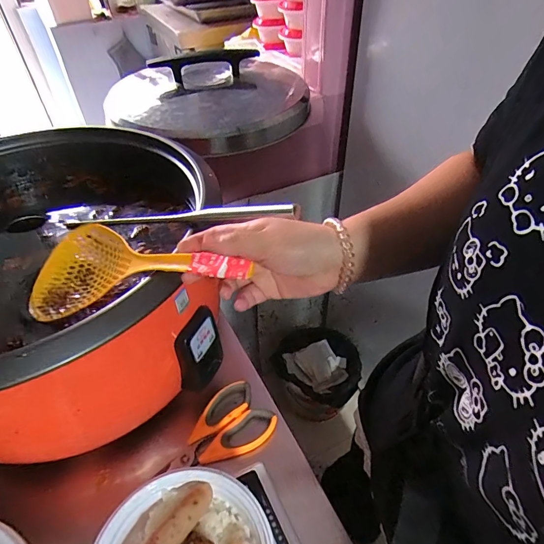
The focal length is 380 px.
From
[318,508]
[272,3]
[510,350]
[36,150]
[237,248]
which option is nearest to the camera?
[510,350]

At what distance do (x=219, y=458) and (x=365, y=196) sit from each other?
2.683 ft

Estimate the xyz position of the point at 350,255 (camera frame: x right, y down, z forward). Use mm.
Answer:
(67, -14, 327)

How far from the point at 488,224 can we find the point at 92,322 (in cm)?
32.1

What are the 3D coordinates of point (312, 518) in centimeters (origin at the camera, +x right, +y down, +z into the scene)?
(5.0, 30.5, 47.5)

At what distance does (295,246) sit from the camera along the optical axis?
326 millimetres

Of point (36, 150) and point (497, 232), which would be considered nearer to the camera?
point (497, 232)

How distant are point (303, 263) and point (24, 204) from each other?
63.3cm

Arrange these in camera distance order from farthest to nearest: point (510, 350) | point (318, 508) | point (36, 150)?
point (36, 150) → point (318, 508) → point (510, 350)

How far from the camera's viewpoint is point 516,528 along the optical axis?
0.197 meters

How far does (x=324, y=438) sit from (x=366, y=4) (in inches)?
50.85

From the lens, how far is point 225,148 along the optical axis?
2.435ft

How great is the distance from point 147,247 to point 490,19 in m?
0.892

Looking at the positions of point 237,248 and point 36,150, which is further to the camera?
point 36,150

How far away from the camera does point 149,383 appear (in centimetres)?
51.8

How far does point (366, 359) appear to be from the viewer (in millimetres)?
1362

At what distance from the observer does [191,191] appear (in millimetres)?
689

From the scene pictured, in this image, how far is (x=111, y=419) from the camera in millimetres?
490

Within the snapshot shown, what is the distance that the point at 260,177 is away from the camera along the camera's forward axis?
3.301 ft

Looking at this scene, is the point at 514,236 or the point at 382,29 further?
the point at 382,29

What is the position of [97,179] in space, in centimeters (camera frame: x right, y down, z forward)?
(-32.1, -16.9, 70.5)

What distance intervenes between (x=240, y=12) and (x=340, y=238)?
242.8 cm

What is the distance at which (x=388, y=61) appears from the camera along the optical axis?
883 mm
